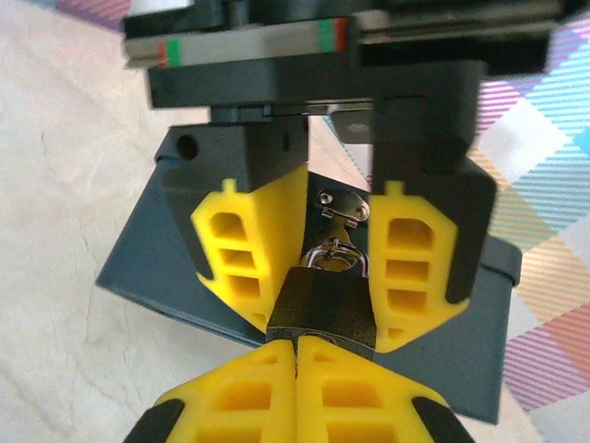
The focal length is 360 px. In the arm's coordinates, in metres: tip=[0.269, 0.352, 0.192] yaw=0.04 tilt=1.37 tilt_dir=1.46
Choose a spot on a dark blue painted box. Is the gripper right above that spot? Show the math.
Dark blue painted box: pixel (148, 259)
Going straight down, the gripper lands: below the picture
Gap right in the picture ≈ -0.037 m
Gap up in the picture ≈ 0.053 m
Picture right, in the arm's axes = (cos(yaw), sin(yaw)) = (cos(0.04), sin(0.04)) = (0.999, 0.040)
Picture up, in the arm's axes = (-sin(yaw), cos(yaw)) = (-0.040, 0.999)
Move = gap right × picture right + gap up × picture up = -0.037 × (0.999, 0.040) + 0.053 × (-0.040, 0.999) = (-0.039, 0.051) m
Target = tip + move = (0.269, 0.352) + (-0.039, 0.051) = (0.230, 0.403) m
Distance to move = √((-0.039)² + 0.051²) = 0.064 m
Lined up (within 0.02 m)? 0.064 ≥ 0.02, so no
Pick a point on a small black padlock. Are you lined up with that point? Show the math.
Small black padlock: pixel (323, 305)
Going straight down, the gripper lands: below the picture
Gap right in the picture ≈ 0.006 m
Gap up in the picture ≈ 0.016 m
Picture right, in the arm's axes = (cos(yaw), sin(yaw)) = (cos(0.04), sin(0.04)) = (0.999, 0.040)
Picture up, in the arm's axes = (-sin(yaw), cos(yaw)) = (-0.040, 0.999)
Move = gap right × picture right + gap up × picture up = 0.006 × (0.999, 0.040) + 0.016 × (-0.040, 0.999) = (0.005, 0.016) m
Target = tip + move = (0.269, 0.352) + (0.005, 0.016) = (0.274, 0.368) m
Distance to move = √(0.005² + 0.016²) = 0.017 m
Lined up (within 0.02 m)? 0.017 < 0.02, so yes
